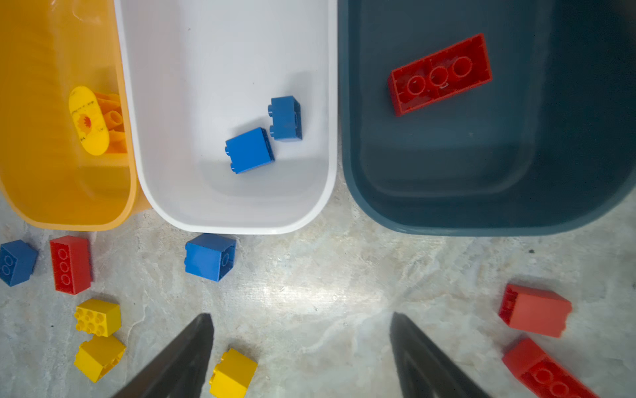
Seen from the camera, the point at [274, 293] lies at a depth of 25.2 centimetres.
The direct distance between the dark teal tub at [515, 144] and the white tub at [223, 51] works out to 27.0 centimetres.
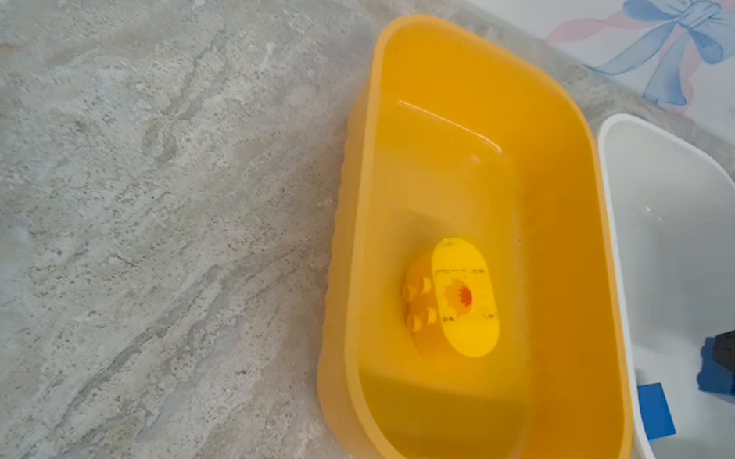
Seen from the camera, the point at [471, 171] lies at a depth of 37.2 centimetres.
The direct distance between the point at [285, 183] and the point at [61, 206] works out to 11.4 centimetres.
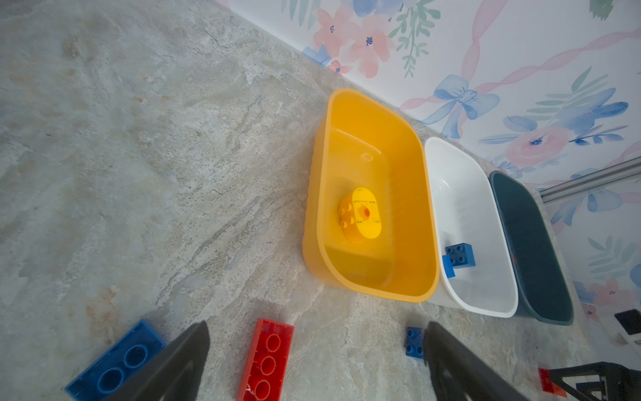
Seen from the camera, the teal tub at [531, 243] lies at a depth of 44.9 centimetres.
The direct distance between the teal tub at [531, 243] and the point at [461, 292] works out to 22.1 centimetres.
